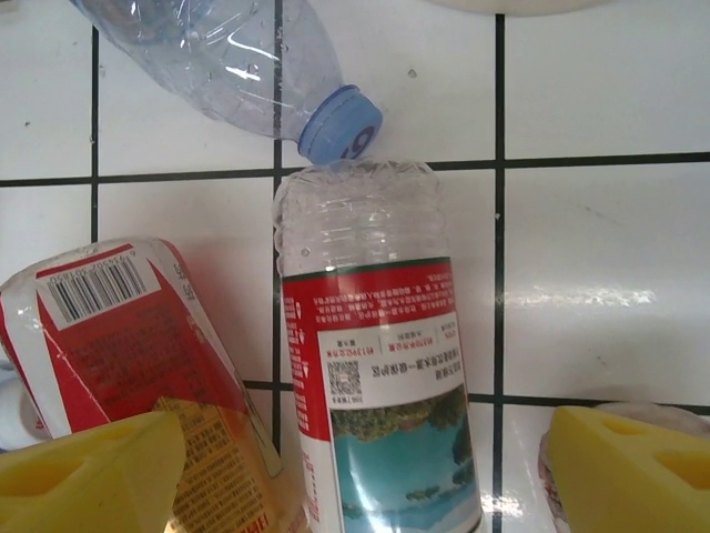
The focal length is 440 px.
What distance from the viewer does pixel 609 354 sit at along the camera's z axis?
0.178 m

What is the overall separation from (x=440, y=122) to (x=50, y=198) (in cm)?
20.3

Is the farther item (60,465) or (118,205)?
(118,205)

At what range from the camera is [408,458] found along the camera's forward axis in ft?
0.434

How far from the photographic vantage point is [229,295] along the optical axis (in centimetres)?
20.9

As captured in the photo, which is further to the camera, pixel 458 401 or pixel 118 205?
pixel 118 205

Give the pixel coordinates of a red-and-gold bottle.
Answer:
[112,334]

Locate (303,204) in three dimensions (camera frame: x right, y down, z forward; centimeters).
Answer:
(-1.7, -2.2, 14.6)

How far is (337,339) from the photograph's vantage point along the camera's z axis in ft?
0.442

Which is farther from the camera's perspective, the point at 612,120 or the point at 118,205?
the point at 118,205

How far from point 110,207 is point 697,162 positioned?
265mm

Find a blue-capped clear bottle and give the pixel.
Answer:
[223, 57]

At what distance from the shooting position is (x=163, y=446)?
0.085 metres

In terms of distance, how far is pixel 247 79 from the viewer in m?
0.207

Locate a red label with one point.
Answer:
(377, 297)

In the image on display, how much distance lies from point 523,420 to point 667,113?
137 millimetres

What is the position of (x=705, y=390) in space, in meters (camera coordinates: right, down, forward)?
(0.139, 0.047, 0.171)

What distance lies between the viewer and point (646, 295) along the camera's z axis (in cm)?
17.5

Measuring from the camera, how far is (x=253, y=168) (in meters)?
0.207
